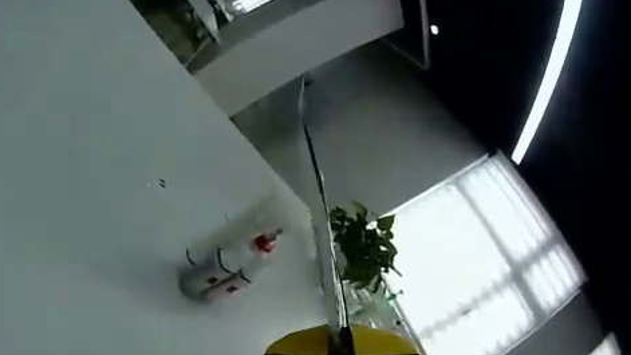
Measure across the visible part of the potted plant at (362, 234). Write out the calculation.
Physical span ≈ 38.6 cm
Edges: (359, 204), (370, 289)
Apparent span = sqrt((370 - 359)^2 + (289 - 204)^2) = 86 px
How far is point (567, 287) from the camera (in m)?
1.973
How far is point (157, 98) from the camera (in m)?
0.511
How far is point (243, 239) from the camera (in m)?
0.337
